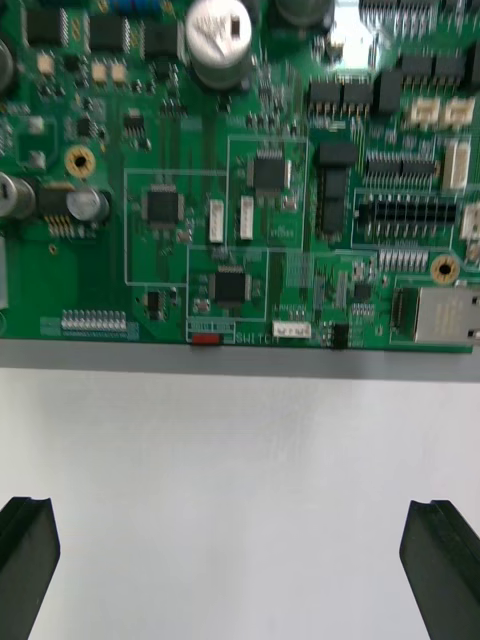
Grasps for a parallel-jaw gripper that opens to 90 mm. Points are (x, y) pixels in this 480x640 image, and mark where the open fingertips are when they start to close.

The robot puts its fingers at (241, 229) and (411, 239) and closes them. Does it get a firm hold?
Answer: No

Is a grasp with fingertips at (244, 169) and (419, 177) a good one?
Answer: Yes

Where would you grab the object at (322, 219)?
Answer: [[281, 196], [383, 195]]

